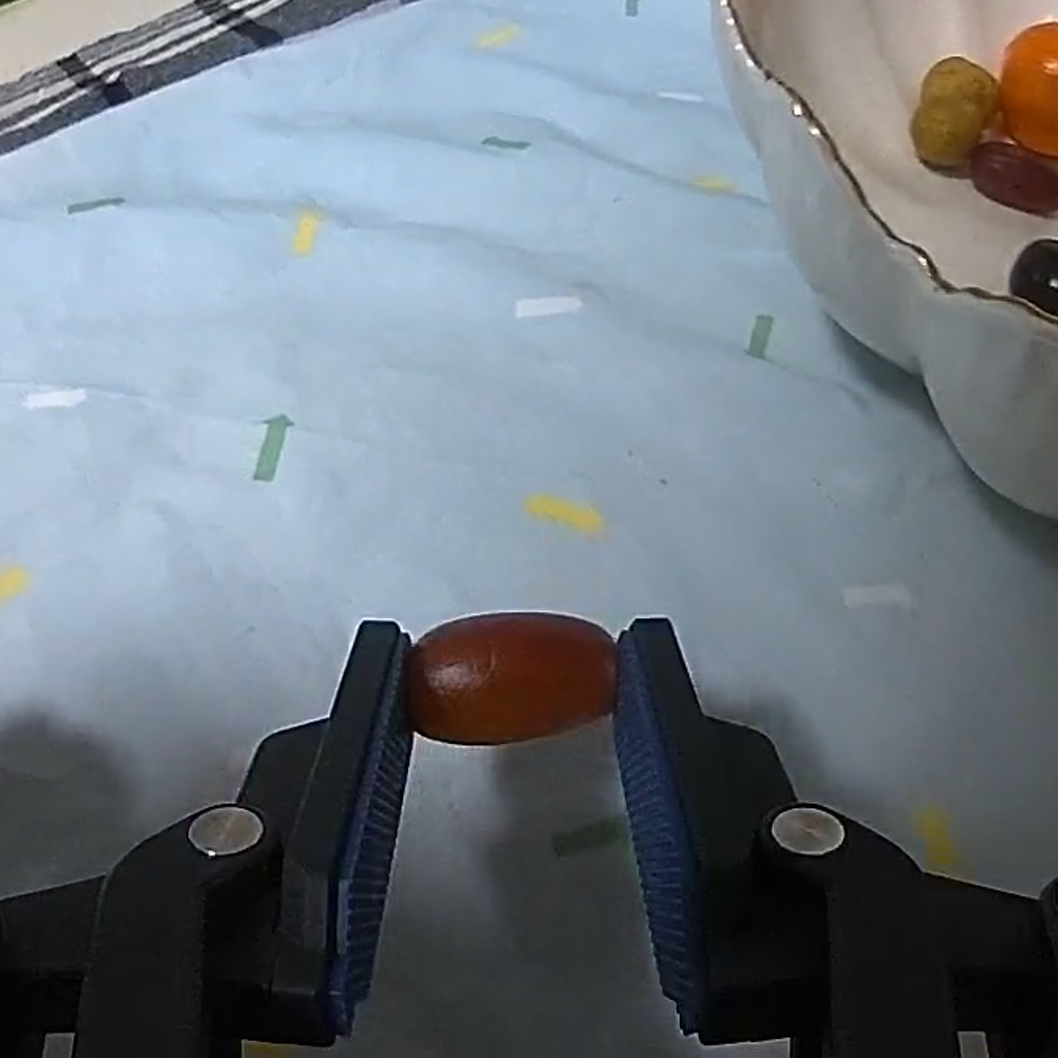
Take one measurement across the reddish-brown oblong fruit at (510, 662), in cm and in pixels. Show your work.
Real size: about 1.7 cm
Edge pixels: (510, 612), (510, 743)
Size in pixels = 743 - 612 = 131 px
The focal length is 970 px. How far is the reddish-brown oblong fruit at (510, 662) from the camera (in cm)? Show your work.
Depth = focal length * real size / size in pixels = 970 * 1.7 / 131 = 12.6 cm
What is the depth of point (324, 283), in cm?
22.3
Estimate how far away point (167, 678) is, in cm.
15.4
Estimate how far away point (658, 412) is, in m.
0.202
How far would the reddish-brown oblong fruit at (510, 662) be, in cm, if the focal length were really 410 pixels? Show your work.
Depth = focal length * real size / size in pixels = 410 * 1.7 / 131 = 5.3 cm
